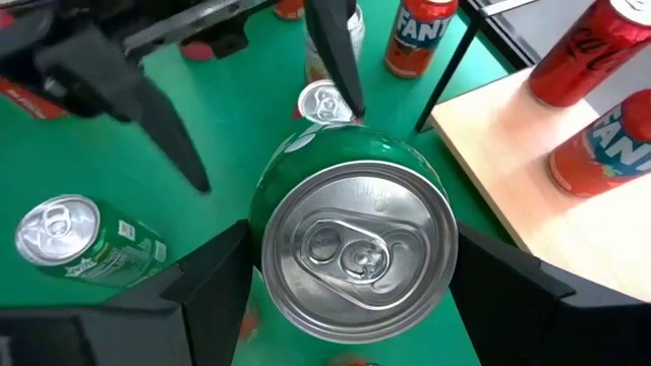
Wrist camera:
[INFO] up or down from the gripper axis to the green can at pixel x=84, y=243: down
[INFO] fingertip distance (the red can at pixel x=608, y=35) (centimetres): 36.7
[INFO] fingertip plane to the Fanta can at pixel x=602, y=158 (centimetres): 19.6
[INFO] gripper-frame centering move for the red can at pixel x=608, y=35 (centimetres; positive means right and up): 26.1, 7.6
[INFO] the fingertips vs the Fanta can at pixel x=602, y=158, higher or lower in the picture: lower
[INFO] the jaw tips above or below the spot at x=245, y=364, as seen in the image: above
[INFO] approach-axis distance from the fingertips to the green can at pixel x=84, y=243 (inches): 4.3
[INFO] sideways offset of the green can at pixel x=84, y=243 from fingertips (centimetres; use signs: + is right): -18.2
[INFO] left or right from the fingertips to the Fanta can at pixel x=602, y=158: right
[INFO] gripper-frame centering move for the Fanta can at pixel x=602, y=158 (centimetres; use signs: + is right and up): 24.7, -3.1
